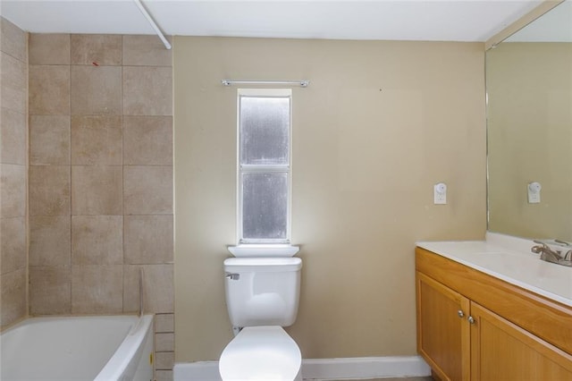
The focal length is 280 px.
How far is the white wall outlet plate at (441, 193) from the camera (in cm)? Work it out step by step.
Opposite edges: (440, 182), (440, 204)
Real size ≈ 14.1 cm
Size in the image = 204 - 182 = 22 px
Distance from the camera = focal length × real size / size in the image = 280 × 14.1 / 22 = 179.5 cm
